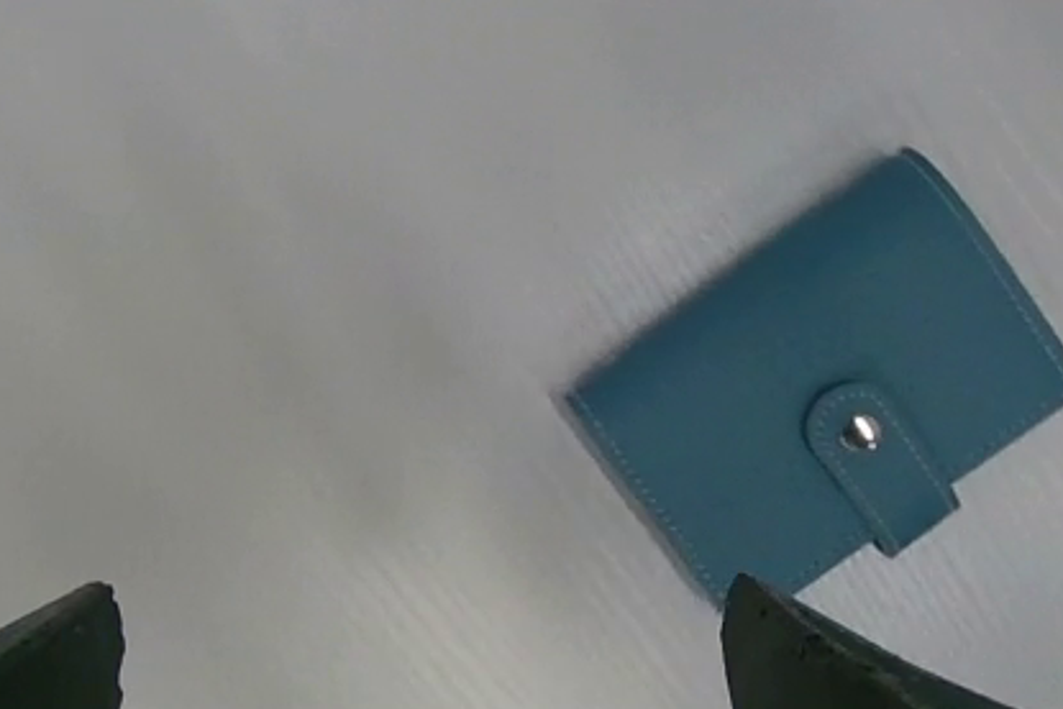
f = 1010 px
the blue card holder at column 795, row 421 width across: 11 centimeters.
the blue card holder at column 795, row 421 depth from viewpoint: 25 centimeters.
